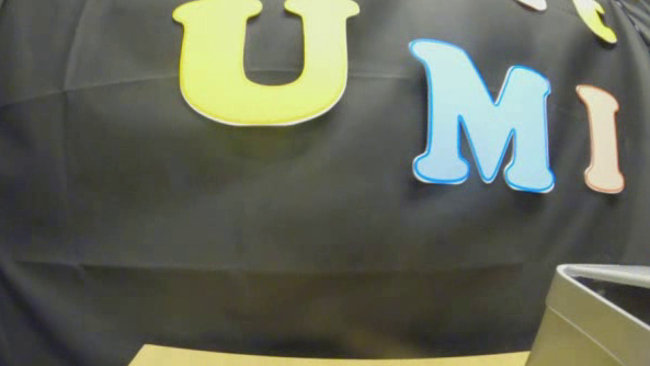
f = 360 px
Where along the depth axis is point (84, 304), counting from the camera?
A. 13.3 in
B. 22.2 in
=> B.
Where along the depth axis is point (497, 216), counting from the camera?
A. 49.9 in
B. 93.0 in
C. 26.8 in
=> C.
Where along the depth axis is point (306, 308), counting from the camera?
A. 24.6 in
B. 11.5 in
=> A.
Where along the depth axis is point (508, 103), counting from the camera?
A. 26.9 in
B. 6.9 in
C. 13.7 in
D. 3.5 in
=> A.
Where along the depth axis is point (47, 186), counting from the camera?
A. 123.0 in
B. 38.9 in
C. 69.2 in
D. 21.9 in
=> D.
Where along the depth axis is point (363, 350), counting from the camera?
A. 11.9 in
B. 25.3 in
=> B.
